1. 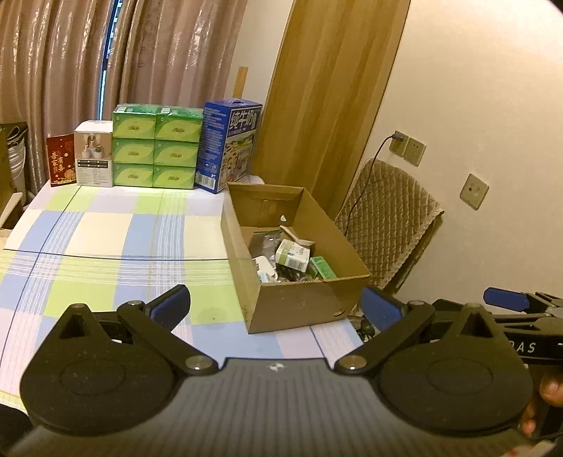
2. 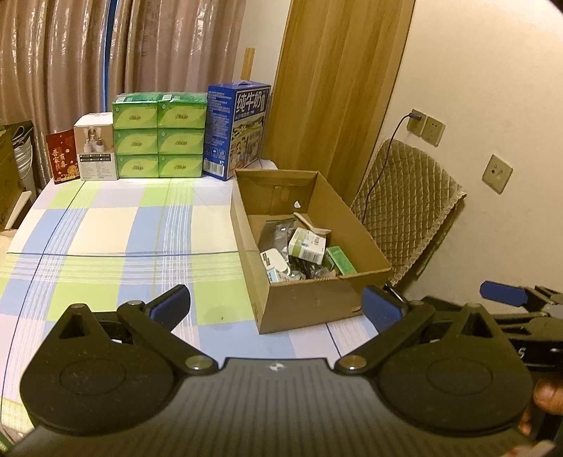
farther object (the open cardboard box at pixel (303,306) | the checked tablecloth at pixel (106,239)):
The checked tablecloth
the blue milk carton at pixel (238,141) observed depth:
74.5 cm
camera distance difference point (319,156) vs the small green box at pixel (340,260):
51.5 cm
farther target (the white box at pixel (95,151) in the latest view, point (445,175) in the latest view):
Point (445,175) in the latest view
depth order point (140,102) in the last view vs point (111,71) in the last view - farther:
Point (111,71) in the last view
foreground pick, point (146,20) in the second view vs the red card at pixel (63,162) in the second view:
The red card at pixel (63,162) in the second view
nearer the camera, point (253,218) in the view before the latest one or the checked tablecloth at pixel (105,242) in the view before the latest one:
The checked tablecloth at pixel (105,242) in the view before the latest one
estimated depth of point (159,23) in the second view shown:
107.0 cm
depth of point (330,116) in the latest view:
91.6 cm
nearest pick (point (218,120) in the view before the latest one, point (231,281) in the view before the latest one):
Point (231,281) in the view before the latest one
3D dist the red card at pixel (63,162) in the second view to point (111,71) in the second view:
94.1 cm
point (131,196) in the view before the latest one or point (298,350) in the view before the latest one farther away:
Point (131,196) in the view before the latest one
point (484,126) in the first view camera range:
59.0 cm
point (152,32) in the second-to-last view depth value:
112.3 cm
